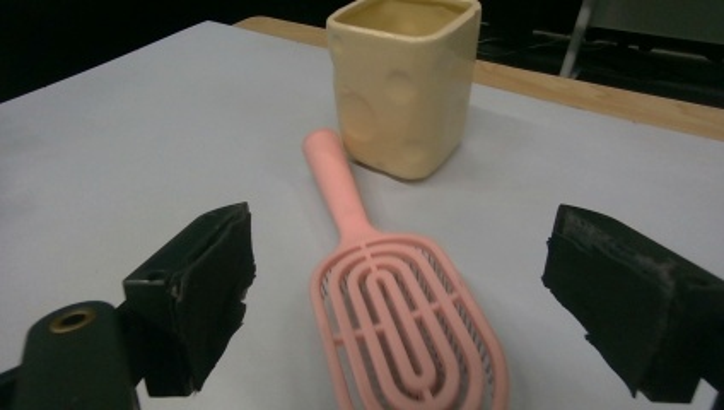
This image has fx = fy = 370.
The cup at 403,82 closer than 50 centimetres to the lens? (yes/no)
Yes.

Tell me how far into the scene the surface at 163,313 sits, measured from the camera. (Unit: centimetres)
The surface at 163,313 sits about 6.2 centimetres away.

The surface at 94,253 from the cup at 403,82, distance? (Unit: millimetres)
240 millimetres

